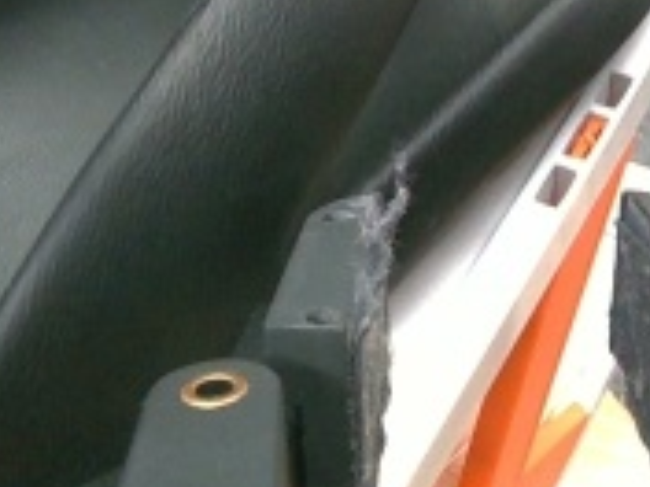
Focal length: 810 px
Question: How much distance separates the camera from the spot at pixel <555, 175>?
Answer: Around 13.8 centimeters

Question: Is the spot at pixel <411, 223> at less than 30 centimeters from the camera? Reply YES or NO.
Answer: YES

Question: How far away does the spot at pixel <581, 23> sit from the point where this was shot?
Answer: Around 13.9 centimeters

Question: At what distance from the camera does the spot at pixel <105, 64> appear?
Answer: Around 15.8 centimeters

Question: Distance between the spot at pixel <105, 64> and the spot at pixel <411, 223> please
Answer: Around 7.0 centimeters

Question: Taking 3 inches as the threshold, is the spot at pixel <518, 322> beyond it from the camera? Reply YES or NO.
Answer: YES

